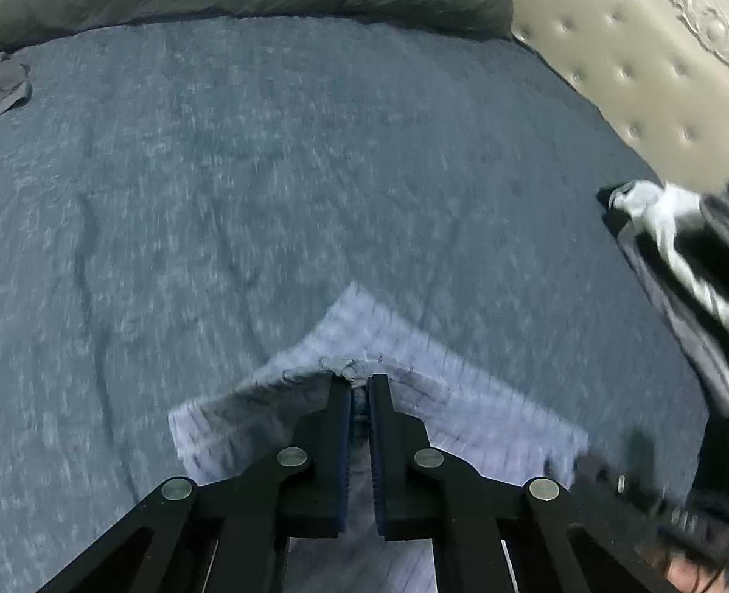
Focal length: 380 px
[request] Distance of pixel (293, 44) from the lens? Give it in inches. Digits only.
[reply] 16.5
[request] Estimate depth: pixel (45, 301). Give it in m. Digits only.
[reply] 0.178
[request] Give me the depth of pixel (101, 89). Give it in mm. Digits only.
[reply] 279
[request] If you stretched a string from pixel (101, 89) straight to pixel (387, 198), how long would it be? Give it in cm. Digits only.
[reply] 32.9
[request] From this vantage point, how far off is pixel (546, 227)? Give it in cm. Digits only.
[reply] 37.1
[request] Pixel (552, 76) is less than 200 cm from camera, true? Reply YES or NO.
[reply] YES
